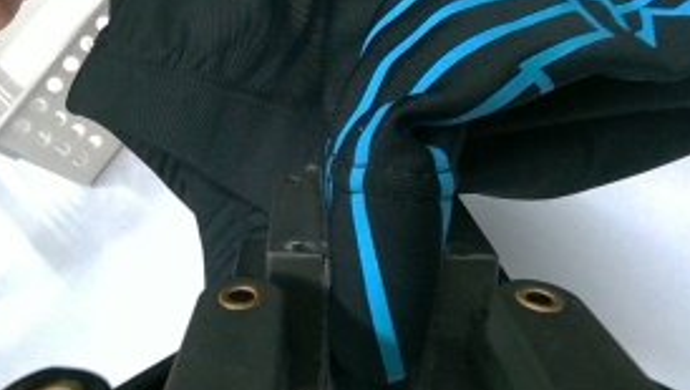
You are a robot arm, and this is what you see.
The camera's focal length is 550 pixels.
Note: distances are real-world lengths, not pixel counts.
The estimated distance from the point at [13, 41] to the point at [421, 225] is 19.2 inches.
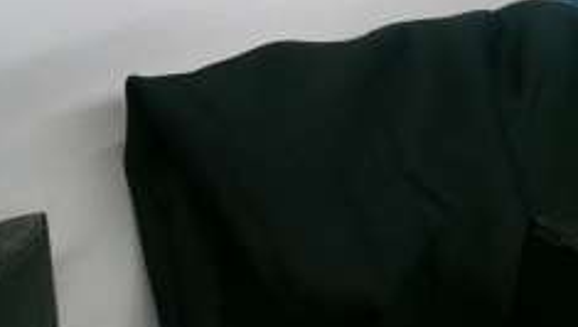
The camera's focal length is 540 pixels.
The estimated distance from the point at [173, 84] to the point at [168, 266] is 1.4 inches.
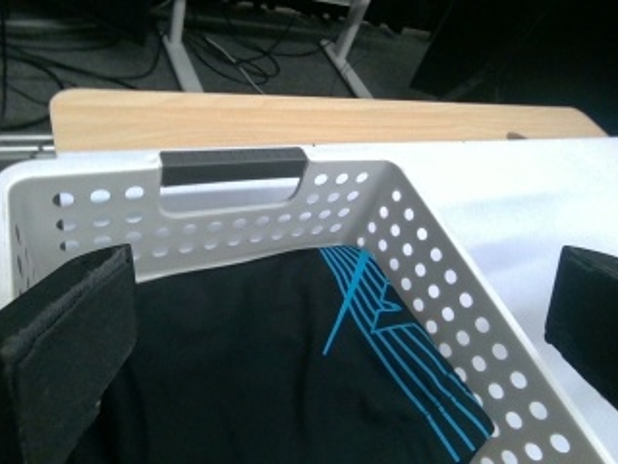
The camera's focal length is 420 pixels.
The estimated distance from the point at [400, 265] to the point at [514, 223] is 8.3 inches.
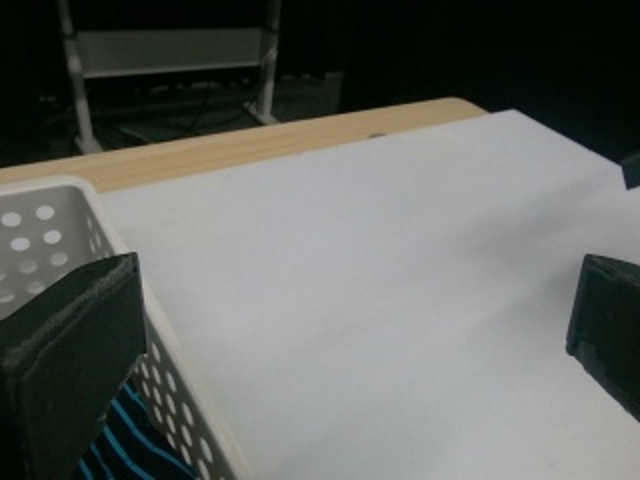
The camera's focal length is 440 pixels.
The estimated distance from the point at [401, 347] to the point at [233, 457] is 6.8 inches.
